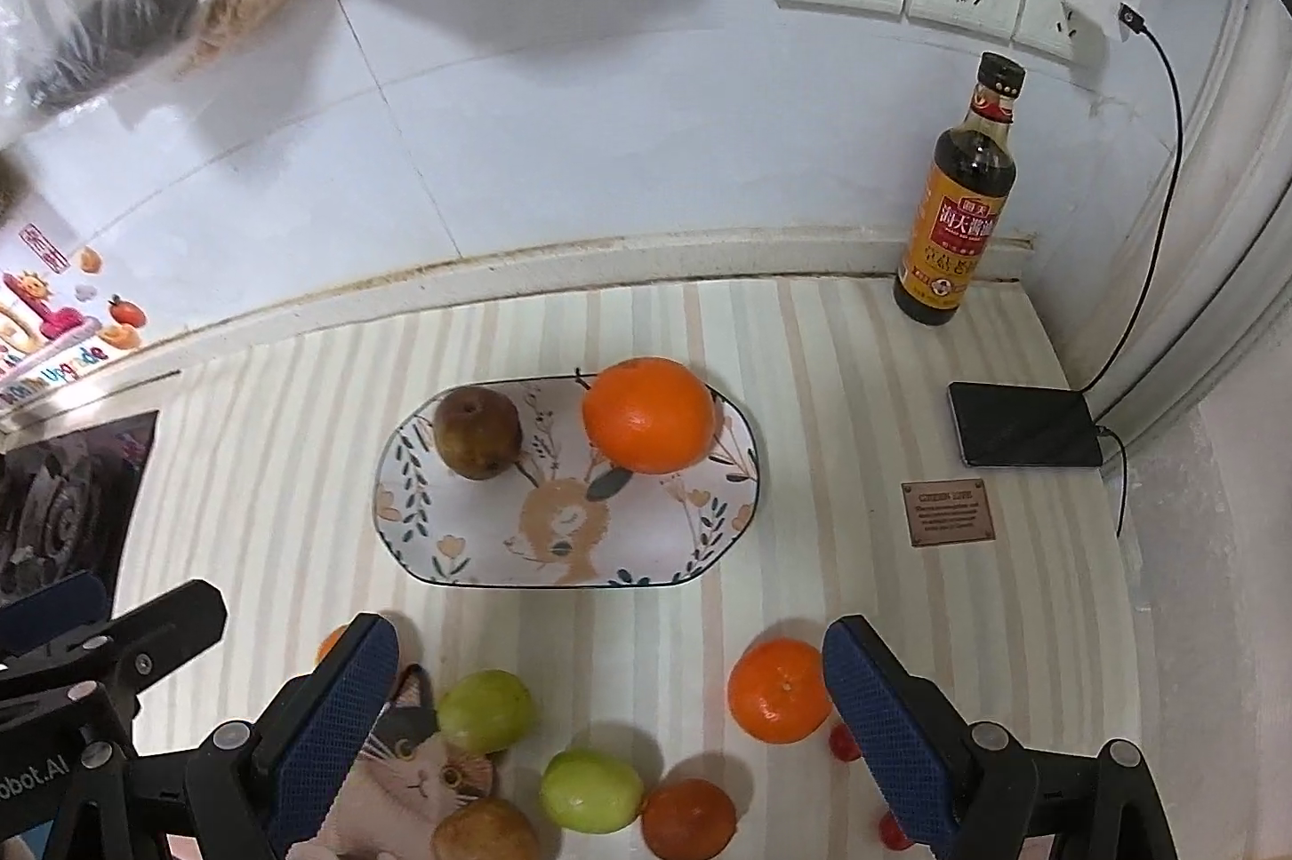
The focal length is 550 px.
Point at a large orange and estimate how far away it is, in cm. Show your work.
Position in the image: (648, 414)
Endpoints: (590, 439), (710, 394)
Apparent span = √((710 - 590)² + (439 - 394)²) = 128 px
Real span ≈ 7.9 cm
Depth = focal length × real span / apparent span = 550 × 7.9 / 128 = 33.9 cm
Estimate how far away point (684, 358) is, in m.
0.425
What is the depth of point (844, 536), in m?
0.348
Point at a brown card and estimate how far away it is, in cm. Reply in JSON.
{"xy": [945, 510], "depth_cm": 34.2}
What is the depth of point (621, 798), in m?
0.262
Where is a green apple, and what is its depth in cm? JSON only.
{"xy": [589, 791], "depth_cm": 26.2}
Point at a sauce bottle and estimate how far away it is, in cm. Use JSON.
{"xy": [975, 170], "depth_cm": 26.8}
